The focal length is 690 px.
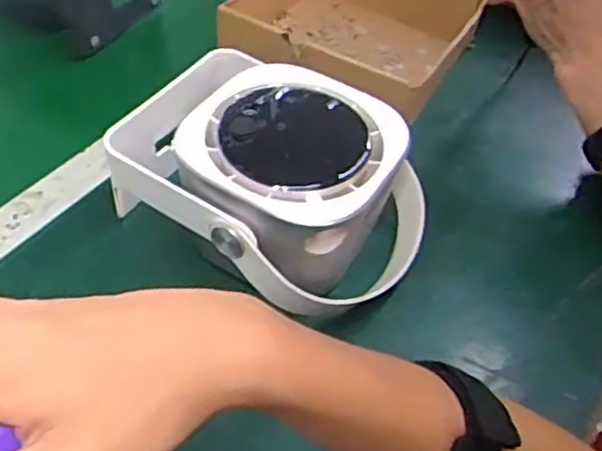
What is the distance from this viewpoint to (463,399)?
0.317m

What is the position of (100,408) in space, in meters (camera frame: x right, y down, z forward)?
(-0.063, 0.057, 0.219)

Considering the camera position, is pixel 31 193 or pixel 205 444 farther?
pixel 31 193

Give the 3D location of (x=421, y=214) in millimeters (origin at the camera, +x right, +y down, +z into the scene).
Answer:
(90, -9, 525)

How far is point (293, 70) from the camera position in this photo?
1.728ft

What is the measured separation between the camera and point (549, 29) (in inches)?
22.09

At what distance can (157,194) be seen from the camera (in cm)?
47.3

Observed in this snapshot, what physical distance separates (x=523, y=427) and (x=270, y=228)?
0.185m

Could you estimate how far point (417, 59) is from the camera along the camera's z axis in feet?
2.304

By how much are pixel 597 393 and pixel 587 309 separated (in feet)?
0.215

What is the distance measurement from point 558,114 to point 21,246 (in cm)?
45.6

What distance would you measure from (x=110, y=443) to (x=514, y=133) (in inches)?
20.07

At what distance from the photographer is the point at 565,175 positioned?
0.605m

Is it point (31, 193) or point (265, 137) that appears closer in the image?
point (265, 137)

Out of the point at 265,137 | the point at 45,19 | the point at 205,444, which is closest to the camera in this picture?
the point at 205,444

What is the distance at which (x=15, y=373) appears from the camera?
21.8 cm

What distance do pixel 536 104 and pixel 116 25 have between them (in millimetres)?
421

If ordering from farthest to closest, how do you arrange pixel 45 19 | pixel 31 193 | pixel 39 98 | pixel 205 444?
pixel 39 98 > pixel 45 19 > pixel 31 193 > pixel 205 444

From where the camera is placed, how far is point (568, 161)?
598 mm

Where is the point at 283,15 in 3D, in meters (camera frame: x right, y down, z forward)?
(-0.019, -0.226, 0.729)

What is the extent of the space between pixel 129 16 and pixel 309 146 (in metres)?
0.349

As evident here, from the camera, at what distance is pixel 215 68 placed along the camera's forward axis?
1.801 ft

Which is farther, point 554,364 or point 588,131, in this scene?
point 588,131
